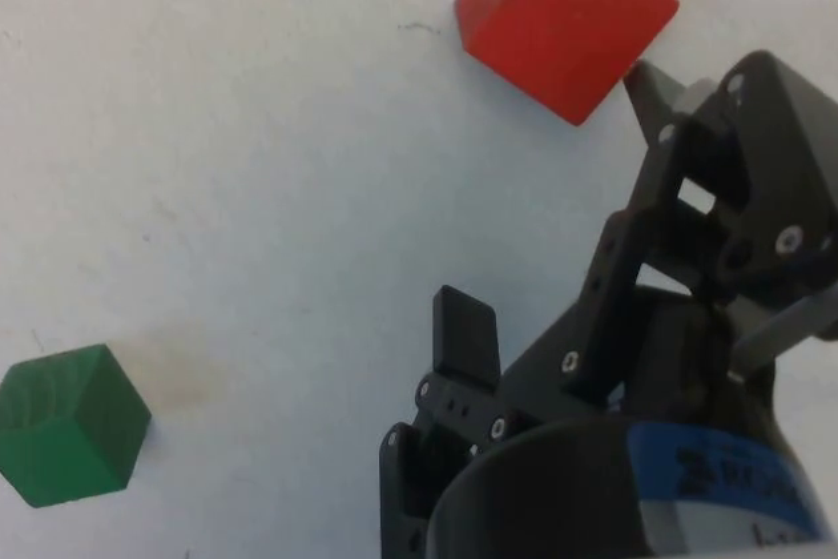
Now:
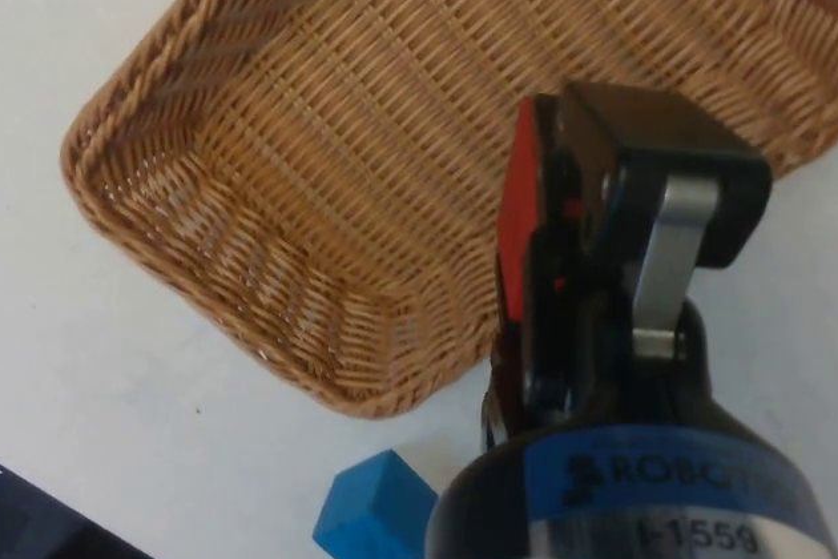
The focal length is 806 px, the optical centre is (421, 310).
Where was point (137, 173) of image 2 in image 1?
out of view
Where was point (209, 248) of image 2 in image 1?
out of view
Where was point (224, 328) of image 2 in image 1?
out of view
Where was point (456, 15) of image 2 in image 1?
out of view
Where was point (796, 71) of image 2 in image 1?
out of view
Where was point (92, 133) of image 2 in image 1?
out of view
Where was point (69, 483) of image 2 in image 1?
out of view
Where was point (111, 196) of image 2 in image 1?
out of view
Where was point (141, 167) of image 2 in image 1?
out of view
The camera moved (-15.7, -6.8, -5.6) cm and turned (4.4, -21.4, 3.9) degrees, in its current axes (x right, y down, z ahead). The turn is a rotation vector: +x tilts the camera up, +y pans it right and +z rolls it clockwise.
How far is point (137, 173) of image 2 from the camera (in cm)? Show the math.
In image 1: out of view, so can't triangulate
Depth: about 36.6 cm
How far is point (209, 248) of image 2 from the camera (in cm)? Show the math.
In image 1: out of view, so can't triangulate
Depth: about 38.0 cm
